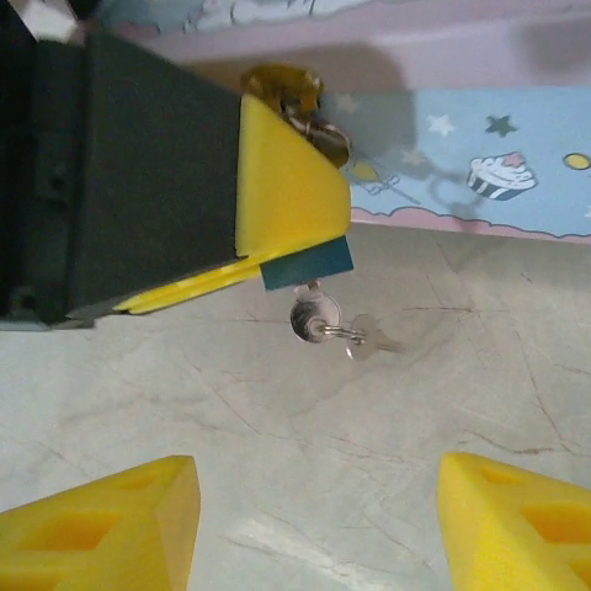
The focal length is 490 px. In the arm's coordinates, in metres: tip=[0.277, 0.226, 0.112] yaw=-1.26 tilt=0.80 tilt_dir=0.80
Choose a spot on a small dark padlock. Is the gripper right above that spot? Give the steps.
Small dark padlock: at (308, 262)
Going straight down, the gripper lands at: (433, 445)
Gap right in the image ≈ -0.011 m
Gap up in the image ≈ 0.051 m
Image right, in the arm's axes = (cos(yaw), sin(yaw)) = (cos(-1.26), sin(-1.26)) = (0.306, -0.952)
Image up, in the arm's axes = (-sin(yaw), cos(yaw)) = (0.952, 0.306)
Move = gap right × image right + gap up × image up = -0.011 × (0.306, -0.952) + 0.051 × (0.952, 0.306) = (0.045, 0.026) m
New position = tip + move = (0.277, 0.226) + (0.045, 0.026) = (0.322, 0.252) m
Length of the move = √(0.045² + 0.026²) = 0.052 m
Lined up (within 0.02 m)? 0.052 ≥ 0.02, so no
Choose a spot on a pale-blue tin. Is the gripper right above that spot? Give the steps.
Pale-blue tin: at (511, 137)
Going straight down, the gripper lands at: (433, 445)
Gap right in the image ≈ 0.041 m
Gap up in the image ≈ 0.075 m
Image right, in the arm's axes = (cos(yaw), sin(yaw)) = (cos(-1.26), sin(-1.26)) = (0.306, -0.952)
Image up, in the arm's axes = (-sin(yaw), cos(yaw)) = (0.952, 0.306)
Move = gap right × image right + gap up × image up = 0.041 × (0.306, -0.952) + 0.075 × (0.952, 0.306) = (0.084, -0.016) m
New position = tip + move = (0.277, 0.226) + (0.084, -0.016) = (0.361, 0.210) m
Length of the move = √(0.084² + (-0.016)²) = 0.086 m
Lined up (within 0.02 m)? 0.086 ≥ 0.02, so no
